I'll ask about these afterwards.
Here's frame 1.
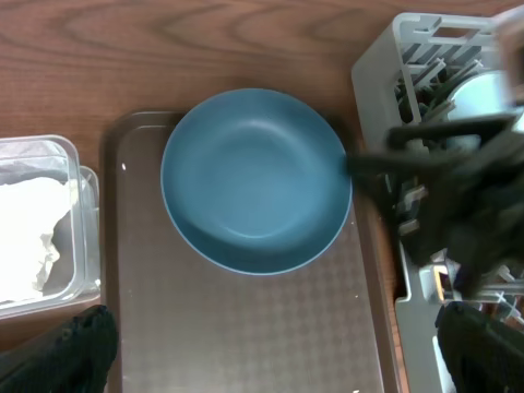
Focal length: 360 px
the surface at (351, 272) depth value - 41 centimetres
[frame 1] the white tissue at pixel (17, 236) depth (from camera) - 33 centimetres
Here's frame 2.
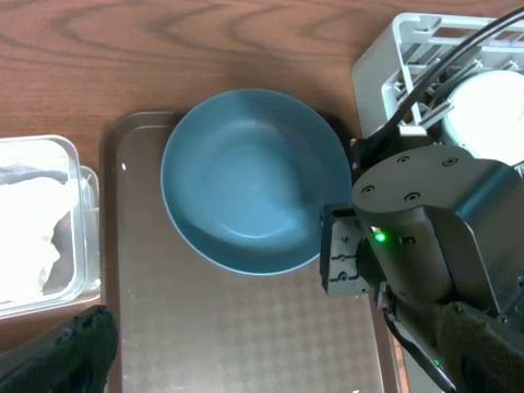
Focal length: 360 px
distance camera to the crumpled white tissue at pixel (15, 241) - 33 centimetres
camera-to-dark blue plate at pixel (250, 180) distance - 41 centimetres
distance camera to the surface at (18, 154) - 31 centimetres
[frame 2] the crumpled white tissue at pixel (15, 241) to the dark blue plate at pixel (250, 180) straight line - 24 centimetres
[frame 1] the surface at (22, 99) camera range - 39 centimetres
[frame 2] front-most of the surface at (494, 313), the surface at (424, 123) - The surface at (494, 313)
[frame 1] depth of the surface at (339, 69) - 48 centimetres
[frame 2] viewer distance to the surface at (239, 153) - 42 centimetres
